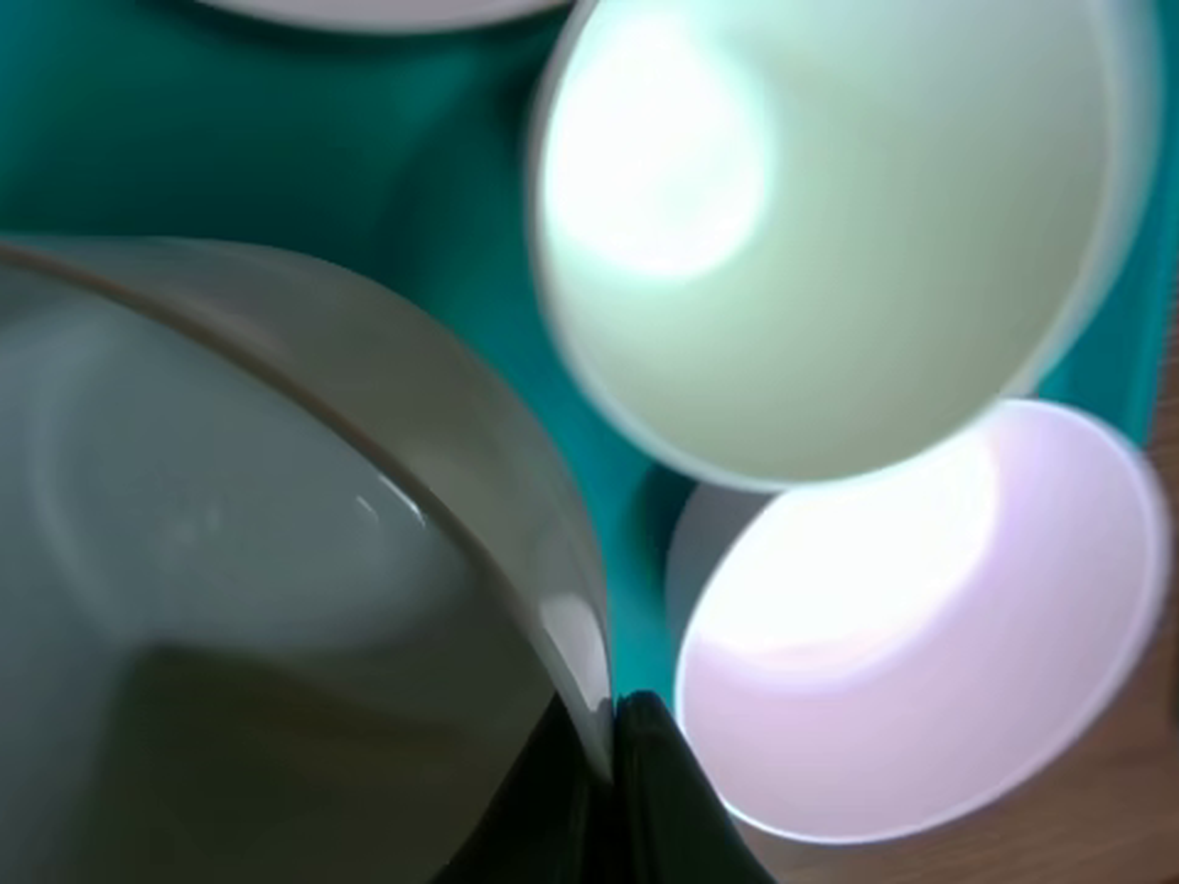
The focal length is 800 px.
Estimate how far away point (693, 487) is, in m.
0.204
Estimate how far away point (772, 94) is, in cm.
16.2
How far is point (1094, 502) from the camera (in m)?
0.188
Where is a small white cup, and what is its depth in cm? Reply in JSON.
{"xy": [914, 605], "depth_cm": 23.1}
